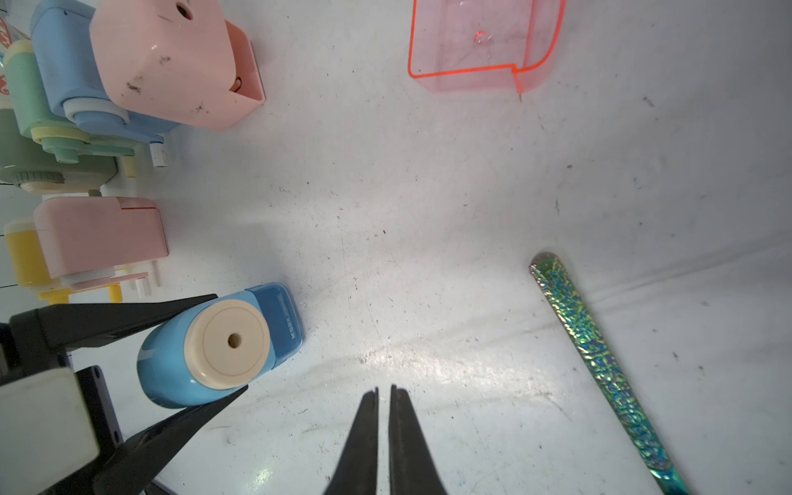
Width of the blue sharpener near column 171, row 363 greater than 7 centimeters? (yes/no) no
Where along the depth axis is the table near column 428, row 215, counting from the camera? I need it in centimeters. Roughly 16.6 centimeters from the viewpoint.
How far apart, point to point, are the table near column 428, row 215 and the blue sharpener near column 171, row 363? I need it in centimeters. About 15.5 centimeters, straight-line.
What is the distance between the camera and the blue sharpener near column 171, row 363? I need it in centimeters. I'd estimate 14.2 centimeters.
